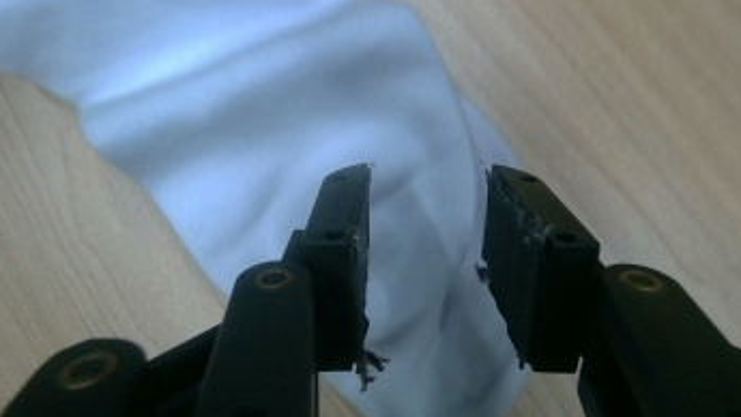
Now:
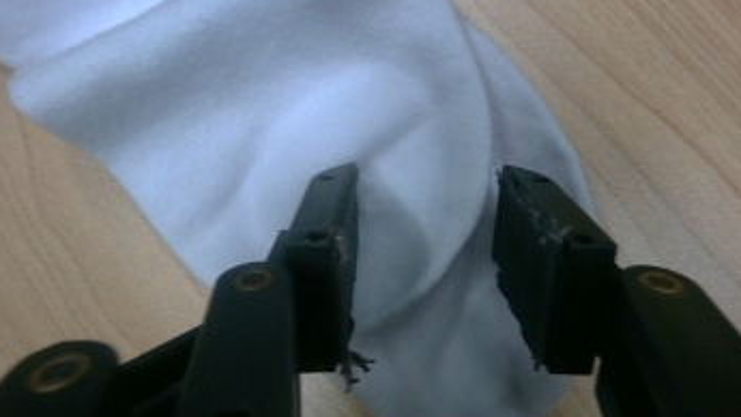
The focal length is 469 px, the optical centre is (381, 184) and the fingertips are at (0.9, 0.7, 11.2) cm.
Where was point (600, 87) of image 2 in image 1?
[561, 147]
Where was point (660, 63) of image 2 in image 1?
[608, 132]
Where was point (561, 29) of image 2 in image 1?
[533, 98]
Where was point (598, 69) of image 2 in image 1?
[559, 133]
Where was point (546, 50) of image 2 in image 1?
[520, 115]
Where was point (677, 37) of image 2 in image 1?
[622, 112]
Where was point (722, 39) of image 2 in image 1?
[655, 116]
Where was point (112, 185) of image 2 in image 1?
[148, 209]
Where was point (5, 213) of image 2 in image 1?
[44, 227]
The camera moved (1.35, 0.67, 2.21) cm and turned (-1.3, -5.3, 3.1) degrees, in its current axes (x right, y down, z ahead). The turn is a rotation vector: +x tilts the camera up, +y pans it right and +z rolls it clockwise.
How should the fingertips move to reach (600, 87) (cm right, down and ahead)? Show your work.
Same point in image 1: (561, 147)
Lens distortion: small
With the camera's turn undone = (561, 147) rotated by (1.3, 5.3, -3.1) degrees = (611, 123)
Parallax in y = 123 - 87 = 36 px
Pixels from centre = 123 - 184 = -61 px
Depth = (focal length × move down - pixels from centre × move ahead) / parallax = (469 × 0.67 - (-61) × 2.21) / 36 = (314.23 - (-134.81)) / 36 = 449.04 / 36 = 12.5 cm
Right of the camera = (x - centre x) × depth / focal length = (600 - 381) × 12.5 / 469 = 5.8 cm
Down from the camera = (y - centre y) × depth / focal length = (87 - 184) × 12.5 / 469 = -2.6 cm
Offset = (right, down, depth) - fingertips = (5.8, -2.6, 12.5) - (0.9, 0.7, 11.2) = (4.9, -3.3, 1.3) cm
Would closing now pinch that exact spot? no
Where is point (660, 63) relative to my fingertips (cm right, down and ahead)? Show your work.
Same point in image 1: (608, 132)
Lens distortion: small
With the camera's turn undone = (608, 132) rotated by (1.3, 5.3, -3.1) degrees = (661, 104)
Parallax in y = 104 - 63 = 41 px
Pixels from centre = 104 - 184 = -80 px
Depth = (focal length × move down - pixels from centre × move ahead) / parallax = (469 × 0.67 - (-80) × 2.21) / 41 = (314.23 - (-176.8)) / 41 = 491.03 / 41 = 12.0 cm
Right of the camera = (x - centre x) × depth / focal length = (660 - 381) × 12.0 / 469 = 7.1 cm
Down from the camera = (y - centre y) × depth / focal length = (63 - 184) × 12.0 / 469 = -3.1 cm
Offset = (right, down, depth) - fingertips = (7.1, -3.1, 12.0) - (0.9, 0.7, 11.2) = (6.2, -3.8, 0.8) cm
Would closing now pinch that exact spot? no
